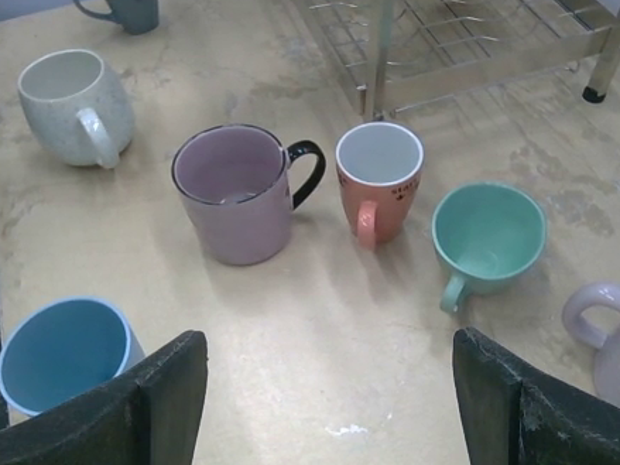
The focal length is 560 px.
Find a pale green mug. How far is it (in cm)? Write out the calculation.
Position in the image: (487, 224)
Edges: (437, 251), (543, 238)
Size in pixels = √((543 − 437)² + (251 − 238)²) = 107 px
True size ≈ 8.1 cm
Distance from the camera = focal length × true size / size in pixels = 560 × 8.1 / 107 = 42.4 cm
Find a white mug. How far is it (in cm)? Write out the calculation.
Position in the image: (76, 106)
Edges: (34, 134), (124, 89)
Size in pixels = √((124 − 34)² + (134 − 89)²) = 101 px
True size ≈ 9.2 cm
Distance from the camera = focal length × true size / size in pixels = 560 × 9.2 / 101 = 51.0 cm
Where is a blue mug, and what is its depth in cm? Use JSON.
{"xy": [74, 344], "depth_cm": 36.8}
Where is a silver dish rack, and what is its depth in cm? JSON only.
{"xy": [406, 45], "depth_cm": 65.4}
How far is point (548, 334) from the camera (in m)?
0.440
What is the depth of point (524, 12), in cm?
68.6
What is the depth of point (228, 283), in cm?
47.6
